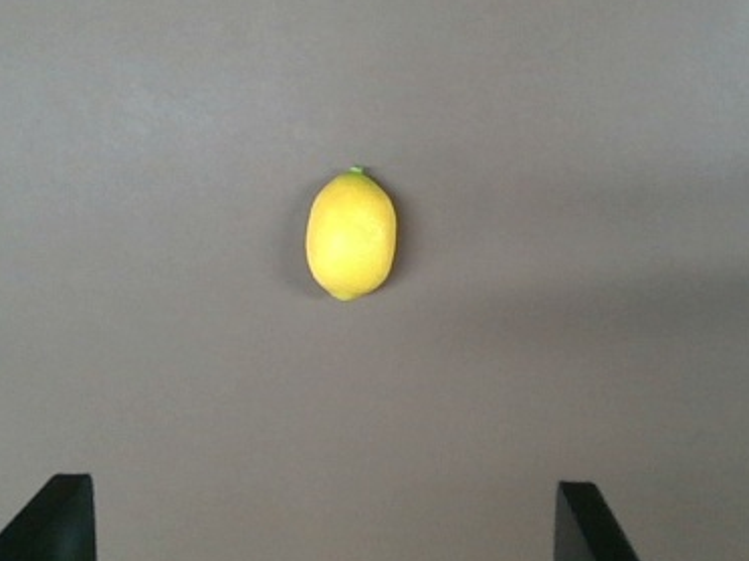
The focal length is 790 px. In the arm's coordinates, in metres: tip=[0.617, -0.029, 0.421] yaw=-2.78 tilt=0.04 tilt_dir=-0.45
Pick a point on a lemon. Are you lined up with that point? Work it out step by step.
Lemon: pixel (352, 235)
Where the gripper would land: (377, 282)
Gap right in the picture ≈ -0.016 m
Gap up in the picture ≈ 0.035 m
Picture right, in the arm's axes = (cos(yaw), sin(yaw)) = (cos(-2.78), sin(-2.78)) = (-0.935, -0.354)
Picture up, in the arm's axes = (-sin(yaw), cos(yaw)) = (0.354, -0.935)
Move = gap right * picture right + gap up * picture up = -0.016 * (-0.935, -0.354) + 0.035 * (0.354, -0.935) = (0.027, -0.027) m
Target = tip + move = (0.617, -0.029) + (0.027, -0.027) = (0.644, -0.056) m
Distance to move = sqrt(0.027^2 + (-0.027)^2) = 0.038 m
Lined up (within 0.02 m)? 0.038 >= 0.02, so no
